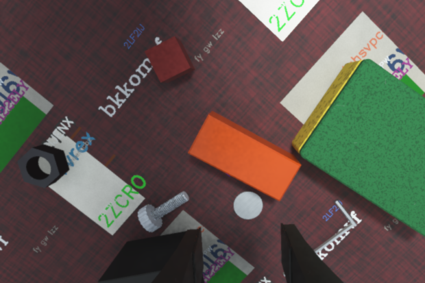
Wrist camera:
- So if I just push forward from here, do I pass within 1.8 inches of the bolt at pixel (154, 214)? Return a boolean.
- False
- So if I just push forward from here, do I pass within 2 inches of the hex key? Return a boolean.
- False
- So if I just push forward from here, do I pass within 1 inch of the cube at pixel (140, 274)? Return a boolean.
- False
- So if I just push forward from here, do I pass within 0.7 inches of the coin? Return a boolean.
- False
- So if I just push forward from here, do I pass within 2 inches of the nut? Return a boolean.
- False
